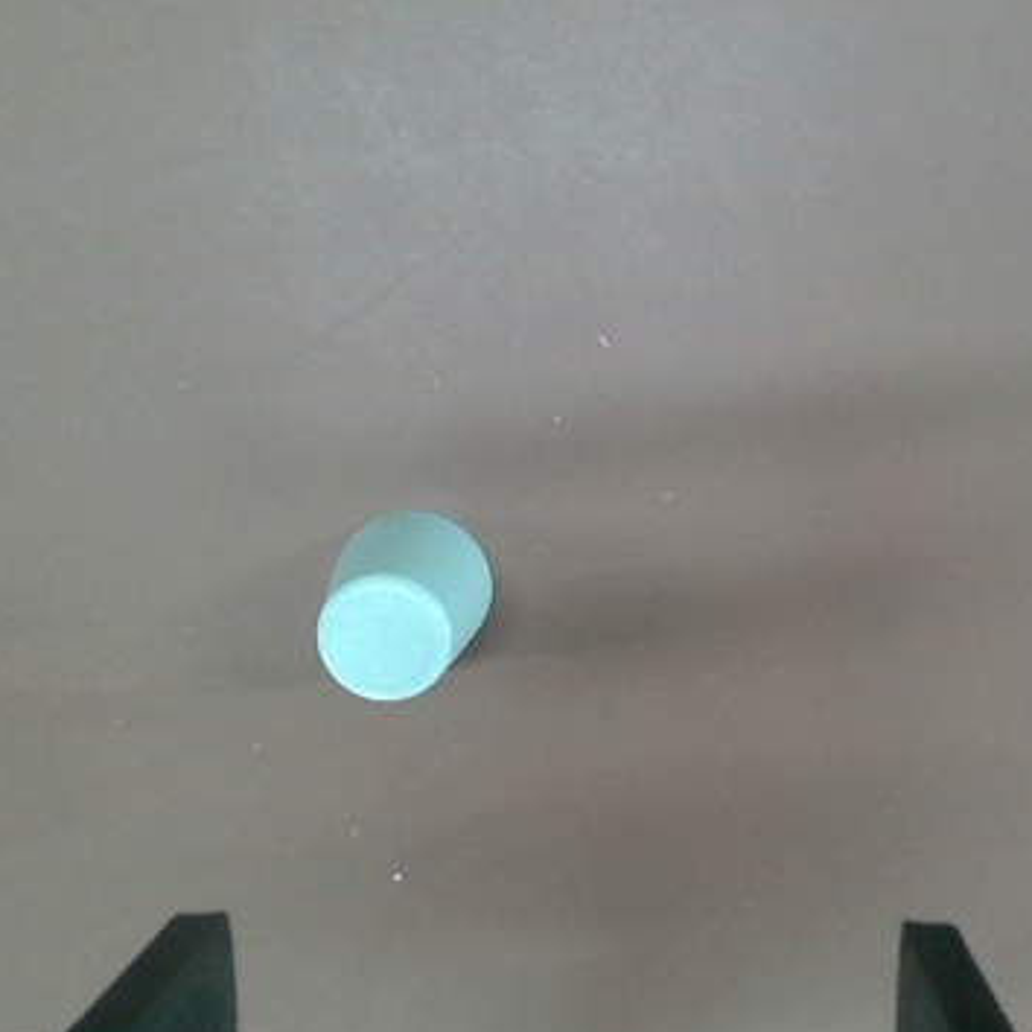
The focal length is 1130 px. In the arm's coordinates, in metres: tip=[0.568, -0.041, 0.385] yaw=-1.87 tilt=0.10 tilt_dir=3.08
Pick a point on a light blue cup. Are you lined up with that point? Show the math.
Light blue cup: pixel (406, 599)
Going straight down, the gripper lands at: (602, 493)
Offset right in the image ≈ -0.080 m
Offset up in the image ≈ -0.029 m
Image right, in the arm's axes = (cos(yaw), sin(yaw)) = (cos(-1.87), sin(-1.87)) = (-0.295, -0.956)
Image up, in the arm's axes = (-sin(yaw), cos(yaw)) = (0.956, -0.295)
Move = offset right × image right + offset up × image up = -0.080 × (-0.295, -0.956) + (-0.029) × (0.956, -0.295) = (-0.004, 0.085) m
New position = tip + move = (0.568, -0.041) + (-0.004, 0.085) = (0.564, 0.044) m
Distance to move = √((-0.004)² + 0.085²) = 0.085 m
Lined up (within 0.02 m)? 0.085 ≥ 0.02, so no
